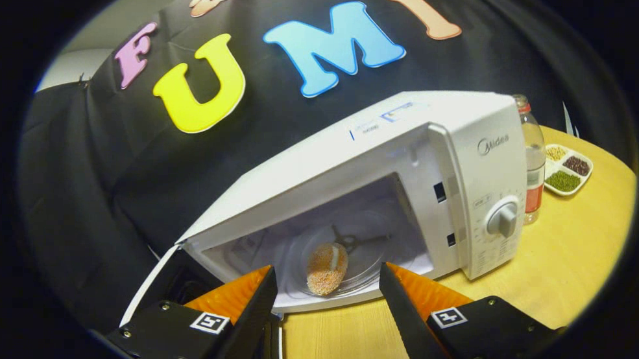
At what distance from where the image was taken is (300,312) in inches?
11.14

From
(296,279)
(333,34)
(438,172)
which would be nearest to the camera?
(438,172)

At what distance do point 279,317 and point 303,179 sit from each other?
0.279 m

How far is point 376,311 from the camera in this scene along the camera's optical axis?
0.765 ft

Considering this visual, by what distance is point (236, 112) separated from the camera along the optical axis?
526 millimetres

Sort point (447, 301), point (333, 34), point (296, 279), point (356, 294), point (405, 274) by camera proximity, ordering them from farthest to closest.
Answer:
point (333, 34) > point (296, 279) > point (356, 294) > point (405, 274) > point (447, 301)

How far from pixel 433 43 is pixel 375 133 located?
0.574m

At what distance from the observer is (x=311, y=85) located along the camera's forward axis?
1.671 ft

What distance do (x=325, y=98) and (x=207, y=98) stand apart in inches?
13.70

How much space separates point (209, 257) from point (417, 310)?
0.240 m

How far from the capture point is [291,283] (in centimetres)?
30.7

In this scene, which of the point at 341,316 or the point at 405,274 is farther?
the point at 341,316

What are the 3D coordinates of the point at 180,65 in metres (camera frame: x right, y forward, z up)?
(-0.444, 0.456, 0.411)

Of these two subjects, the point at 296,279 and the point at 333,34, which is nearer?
the point at 296,279

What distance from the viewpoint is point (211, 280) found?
20.9 centimetres

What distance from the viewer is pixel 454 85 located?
0.485 m

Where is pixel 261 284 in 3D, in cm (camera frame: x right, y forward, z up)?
(-3.8, 11.8, -7.8)

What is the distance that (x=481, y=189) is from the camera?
0.133 meters

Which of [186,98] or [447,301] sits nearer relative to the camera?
[447,301]

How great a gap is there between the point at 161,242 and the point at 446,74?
4.049 feet

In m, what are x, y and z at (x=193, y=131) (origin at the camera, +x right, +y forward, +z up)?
(-0.375, 0.525, 0.161)

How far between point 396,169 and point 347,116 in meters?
0.420

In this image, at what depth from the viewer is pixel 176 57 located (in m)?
0.449
